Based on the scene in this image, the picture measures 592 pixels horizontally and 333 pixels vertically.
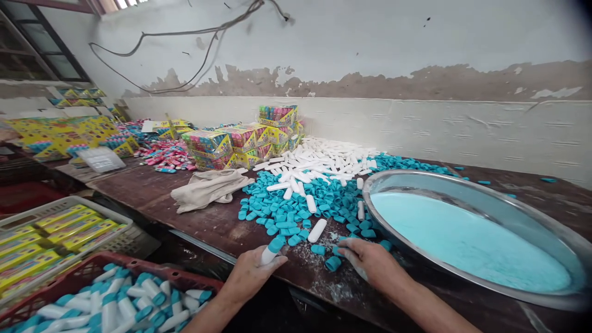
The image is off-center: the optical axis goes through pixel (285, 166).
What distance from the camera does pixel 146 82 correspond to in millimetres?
1237

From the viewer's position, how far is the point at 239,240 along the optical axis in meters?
0.36

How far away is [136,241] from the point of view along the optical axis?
2.521 feet

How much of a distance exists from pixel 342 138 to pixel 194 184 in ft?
2.93

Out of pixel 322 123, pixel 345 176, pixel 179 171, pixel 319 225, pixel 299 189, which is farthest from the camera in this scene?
pixel 322 123

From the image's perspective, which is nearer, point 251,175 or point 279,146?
point 251,175

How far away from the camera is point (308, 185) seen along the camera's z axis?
52.5 centimetres

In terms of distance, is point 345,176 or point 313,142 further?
point 313,142

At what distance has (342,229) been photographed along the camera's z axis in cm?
39.5

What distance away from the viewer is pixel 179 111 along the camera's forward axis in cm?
136.6

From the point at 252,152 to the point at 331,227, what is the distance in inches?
20.00

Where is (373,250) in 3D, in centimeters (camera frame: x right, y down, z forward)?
(14.4, 18.3, 23.8)

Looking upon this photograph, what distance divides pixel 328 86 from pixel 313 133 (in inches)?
13.79

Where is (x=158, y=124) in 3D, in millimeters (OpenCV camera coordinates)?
(-1130, -501, 1276)

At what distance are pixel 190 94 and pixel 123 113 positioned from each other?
1.29 metres

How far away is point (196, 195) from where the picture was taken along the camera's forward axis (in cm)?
46.5

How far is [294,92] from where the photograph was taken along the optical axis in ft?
2.85

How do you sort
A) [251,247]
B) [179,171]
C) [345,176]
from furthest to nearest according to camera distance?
1. [179,171]
2. [345,176]
3. [251,247]

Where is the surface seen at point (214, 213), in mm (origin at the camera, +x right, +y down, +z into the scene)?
(-219, 187, 444)

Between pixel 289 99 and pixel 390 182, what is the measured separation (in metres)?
0.82

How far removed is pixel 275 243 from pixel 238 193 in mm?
318

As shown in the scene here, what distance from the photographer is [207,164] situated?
2.151ft
